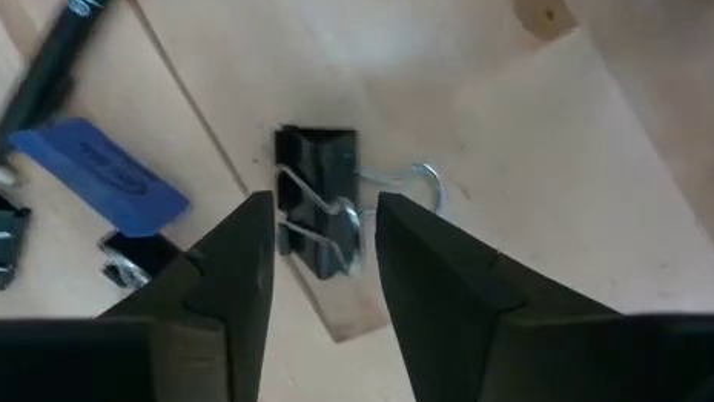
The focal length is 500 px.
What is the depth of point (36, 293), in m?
0.172
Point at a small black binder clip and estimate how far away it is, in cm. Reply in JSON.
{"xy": [140, 255], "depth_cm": 14.3}
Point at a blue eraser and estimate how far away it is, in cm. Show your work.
Pixel: (137, 201)
Opposite edges: (43, 129), (164, 223)
Apparent size = √((164 − 43)² + (223 − 129)²) = 153 px
Actual size ≈ 4.4 cm
Distance = focal length × actual size ÷ apparent size = 500 × 4.4 ÷ 153 = 14.4 cm
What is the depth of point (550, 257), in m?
0.109
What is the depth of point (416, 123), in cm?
11.3
